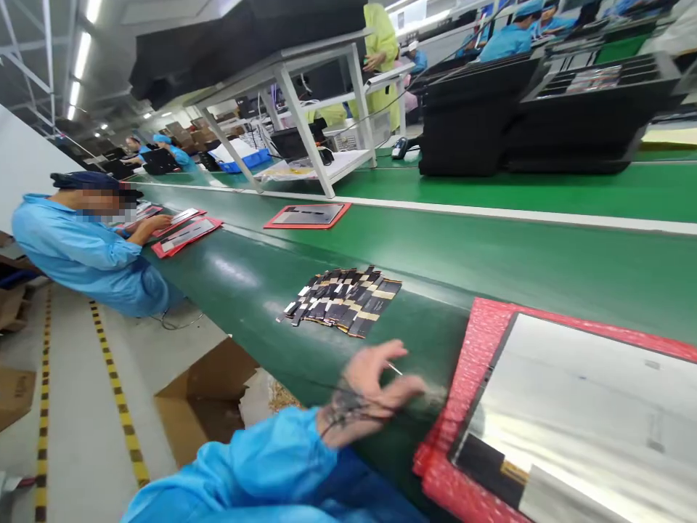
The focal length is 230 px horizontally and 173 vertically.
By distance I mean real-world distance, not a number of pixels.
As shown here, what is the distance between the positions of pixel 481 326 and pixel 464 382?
9.8cm

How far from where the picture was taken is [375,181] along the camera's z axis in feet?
3.46

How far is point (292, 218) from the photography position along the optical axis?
797mm

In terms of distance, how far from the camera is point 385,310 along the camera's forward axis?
0.43m

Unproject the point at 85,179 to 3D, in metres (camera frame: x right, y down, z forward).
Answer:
(-1.071, -0.445, 0.765)

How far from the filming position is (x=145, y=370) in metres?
1.07

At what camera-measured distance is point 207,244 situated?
2.576 ft

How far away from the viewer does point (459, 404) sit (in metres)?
0.28

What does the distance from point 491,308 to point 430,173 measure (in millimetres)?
668

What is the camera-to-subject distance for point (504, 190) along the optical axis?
2.276 ft

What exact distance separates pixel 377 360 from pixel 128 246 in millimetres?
1194

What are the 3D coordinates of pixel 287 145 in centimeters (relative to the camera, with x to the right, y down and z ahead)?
(-26.7, -67.1, 94.2)

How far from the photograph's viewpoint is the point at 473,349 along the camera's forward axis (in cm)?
32.0

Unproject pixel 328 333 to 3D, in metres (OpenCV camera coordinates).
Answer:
(-0.039, 0.173, 0.411)

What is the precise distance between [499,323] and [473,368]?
90 mm

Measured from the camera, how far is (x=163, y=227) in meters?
1.00
